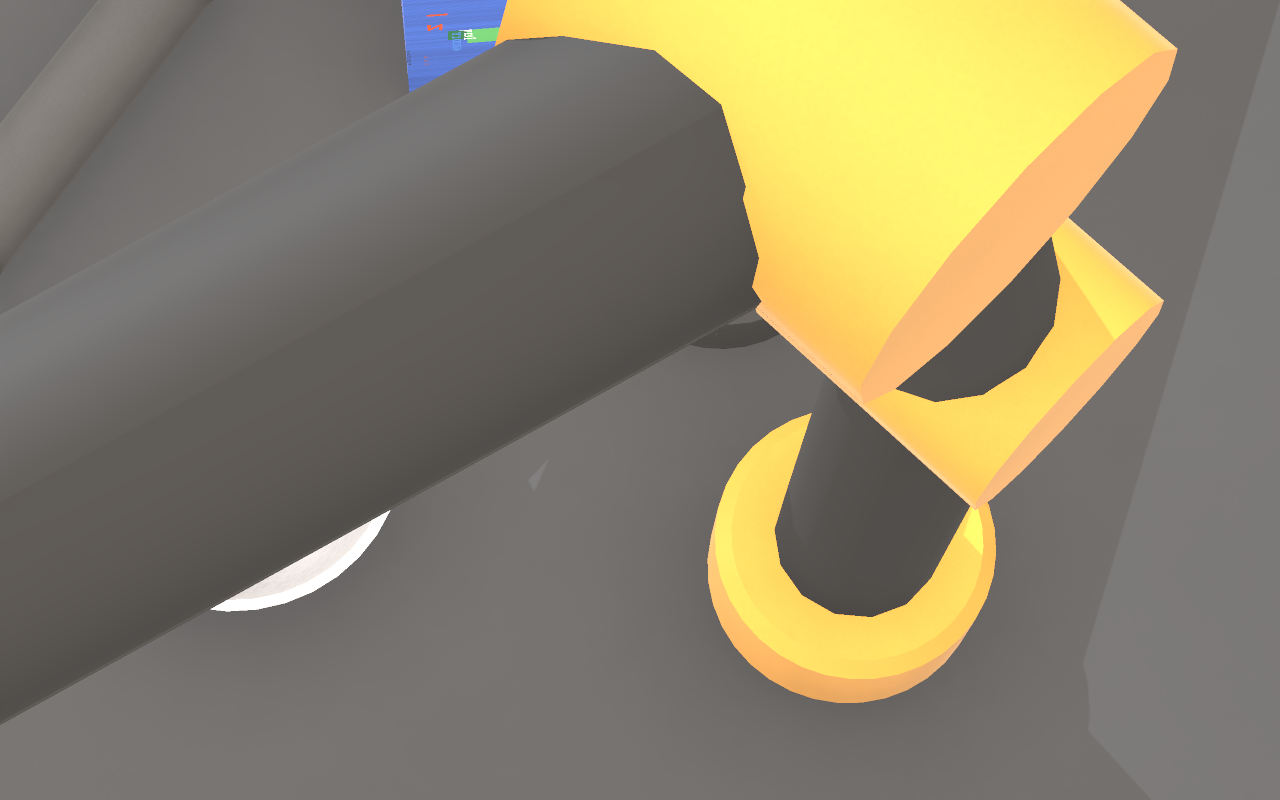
What is the depth value of pixel (0, 734)?
A: 71.7 cm B: 48.2 cm
A
How far back from the lens is pixel (30, 219)?
A: 35.7 cm B: 74.7 cm
B
Give the depth of pixel (1069, 777) relative to the camera.
A: 72.6 cm B: 106.1 cm
A
